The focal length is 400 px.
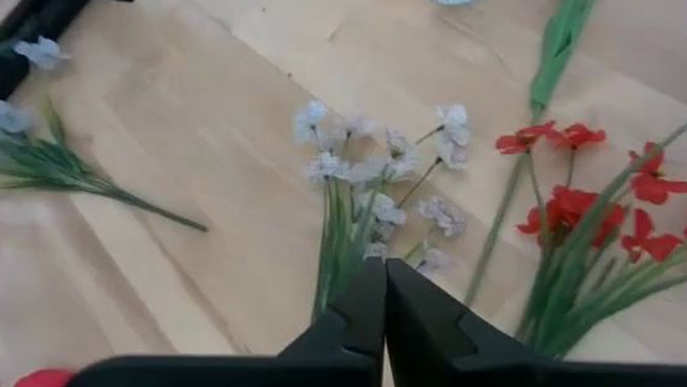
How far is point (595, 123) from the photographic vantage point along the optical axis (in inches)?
10.77

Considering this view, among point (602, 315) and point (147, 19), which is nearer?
point (602, 315)

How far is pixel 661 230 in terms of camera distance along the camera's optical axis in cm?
24.4

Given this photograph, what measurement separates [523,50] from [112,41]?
433 millimetres

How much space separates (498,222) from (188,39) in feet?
1.163

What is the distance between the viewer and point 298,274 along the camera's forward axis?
1.022 feet

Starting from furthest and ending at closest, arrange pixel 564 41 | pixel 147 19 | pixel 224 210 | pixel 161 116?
pixel 147 19
pixel 161 116
pixel 224 210
pixel 564 41

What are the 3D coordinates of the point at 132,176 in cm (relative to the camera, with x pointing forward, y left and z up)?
(39.4, 20.6, 1.7)

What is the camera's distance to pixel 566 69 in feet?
0.951

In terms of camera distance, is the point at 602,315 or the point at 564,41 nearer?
the point at 602,315

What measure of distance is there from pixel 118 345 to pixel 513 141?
363mm

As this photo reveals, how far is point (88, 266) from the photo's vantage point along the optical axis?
38.0cm

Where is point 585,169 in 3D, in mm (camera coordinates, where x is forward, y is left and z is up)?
(268, -163, 16)

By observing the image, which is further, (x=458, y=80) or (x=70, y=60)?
(x=70, y=60)

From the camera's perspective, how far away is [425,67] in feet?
1.069

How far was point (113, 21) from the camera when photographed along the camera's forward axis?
0.470 meters

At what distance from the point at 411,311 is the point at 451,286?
213mm

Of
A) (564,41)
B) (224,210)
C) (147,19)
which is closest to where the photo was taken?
(564,41)

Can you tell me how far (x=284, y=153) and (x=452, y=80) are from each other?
0.150 metres

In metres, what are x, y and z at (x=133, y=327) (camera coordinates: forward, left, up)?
(0.345, 0.181, -0.116)

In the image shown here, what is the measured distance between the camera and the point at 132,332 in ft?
1.129

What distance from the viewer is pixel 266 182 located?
1.127 ft

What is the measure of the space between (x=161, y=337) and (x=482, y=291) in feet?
0.855
